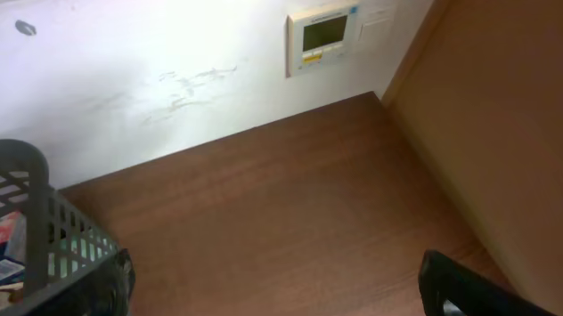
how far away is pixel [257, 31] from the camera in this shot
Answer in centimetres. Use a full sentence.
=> The z-distance from the camera to pixel [257, 31] is 45.7 centimeters.
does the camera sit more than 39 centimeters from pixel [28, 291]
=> No.
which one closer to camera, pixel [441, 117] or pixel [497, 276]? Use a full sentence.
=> Between pixel [441, 117] and pixel [497, 276], the one that comes first in depth is pixel [497, 276].
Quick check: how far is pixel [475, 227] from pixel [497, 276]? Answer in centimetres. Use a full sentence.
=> Pixel [497, 276] lies at a distance from pixel [475, 227] of about 8.8 centimeters.
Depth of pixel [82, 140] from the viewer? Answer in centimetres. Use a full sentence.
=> The camera is separated from pixel [82, 140] by 50.9 centimeters.
